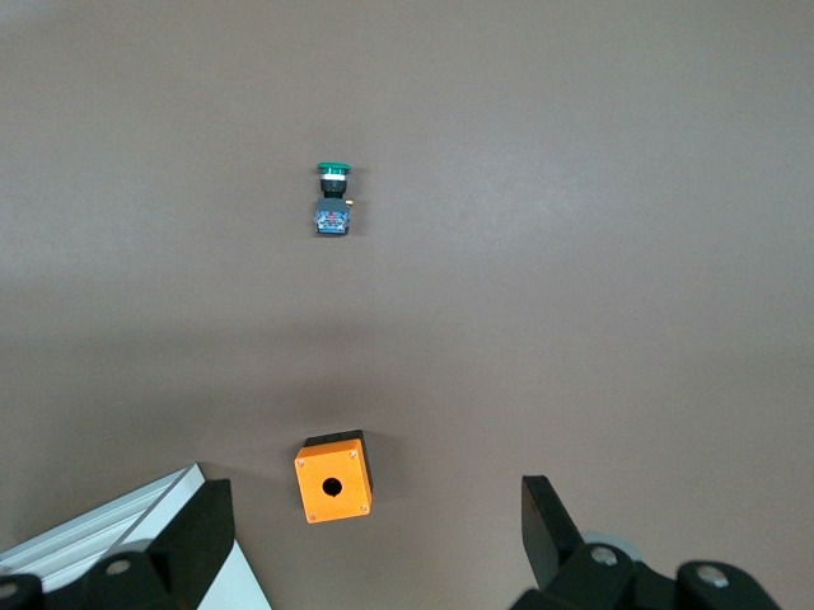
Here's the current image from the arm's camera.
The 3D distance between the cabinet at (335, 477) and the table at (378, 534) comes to 13.2 cm.
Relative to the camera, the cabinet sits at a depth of 54.7 cm.
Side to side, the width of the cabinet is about 7.9 cm.
